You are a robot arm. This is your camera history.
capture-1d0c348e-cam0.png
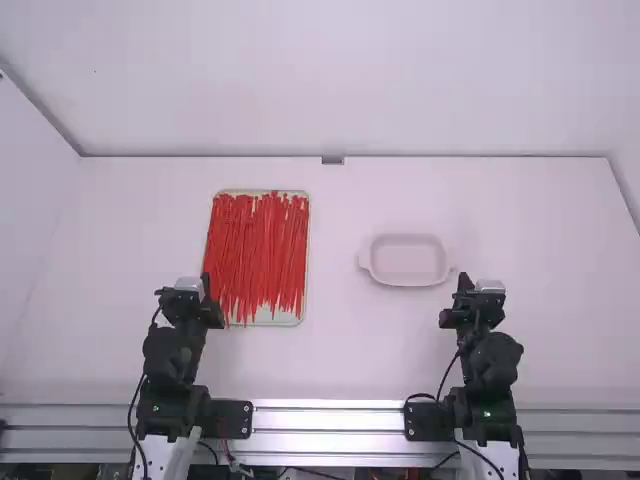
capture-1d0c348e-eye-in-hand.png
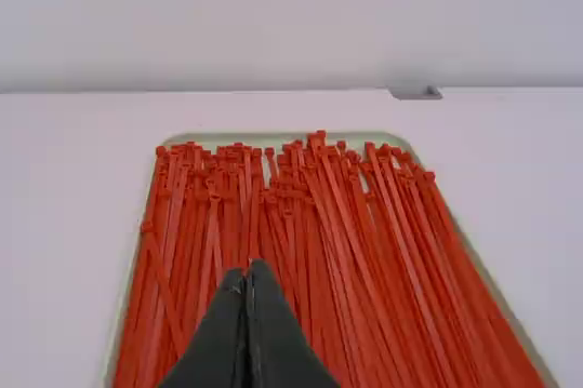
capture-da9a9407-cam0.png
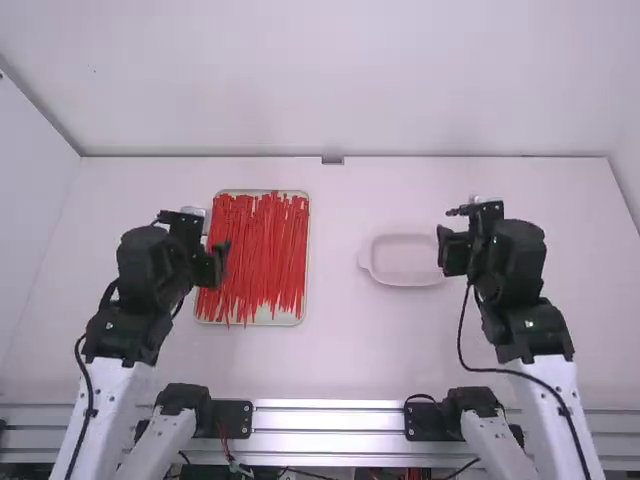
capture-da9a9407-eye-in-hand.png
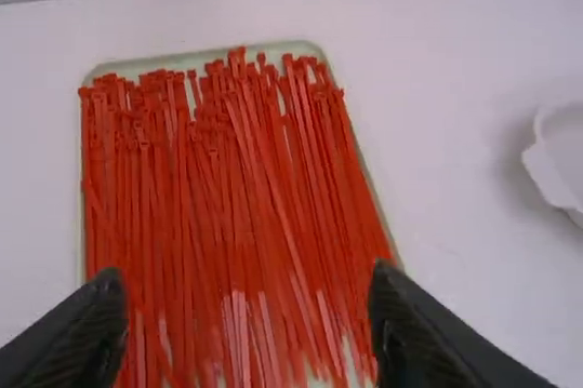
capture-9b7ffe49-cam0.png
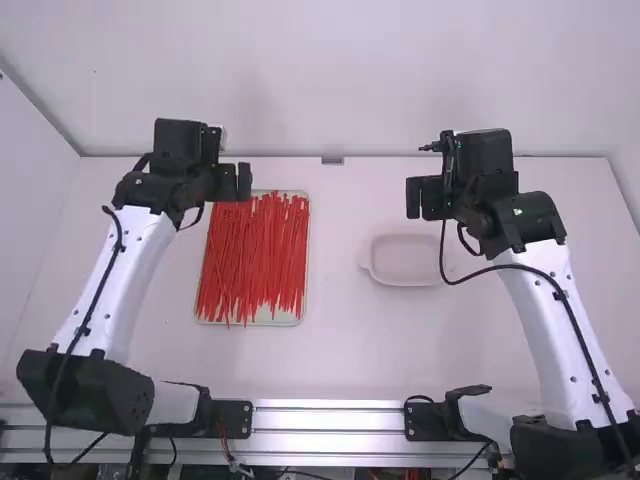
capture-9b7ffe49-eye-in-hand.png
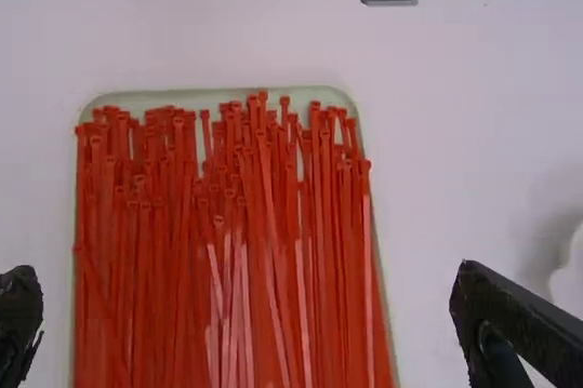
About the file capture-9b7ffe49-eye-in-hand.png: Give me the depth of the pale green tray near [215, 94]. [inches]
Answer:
16.1
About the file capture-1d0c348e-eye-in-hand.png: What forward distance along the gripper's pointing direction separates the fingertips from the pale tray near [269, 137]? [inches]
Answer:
13.5
